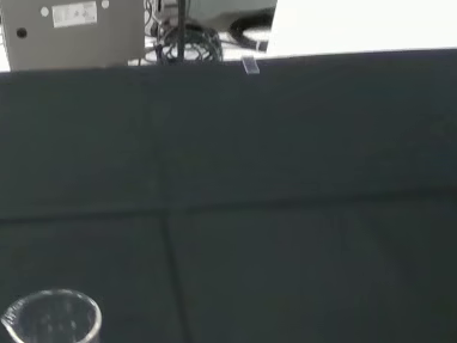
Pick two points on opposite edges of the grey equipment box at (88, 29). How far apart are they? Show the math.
True span ≈ 41.8 cm
Endpoints: (4, 29), (142, 29)
Span in pixels = 142 - 4 = 138 px
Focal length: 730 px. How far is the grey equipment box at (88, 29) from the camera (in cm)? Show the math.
Depth = focal length × true span / span in pixels = 730 × 41.8 / 138 = 221.1 cm
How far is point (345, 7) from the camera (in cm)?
147.3
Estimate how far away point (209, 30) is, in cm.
249.1
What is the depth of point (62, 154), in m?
0.87
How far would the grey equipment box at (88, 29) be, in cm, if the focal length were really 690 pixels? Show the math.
Depth = focal length × true span / span in pixels = 690 × 41.8 / 138 = 209.0 cm
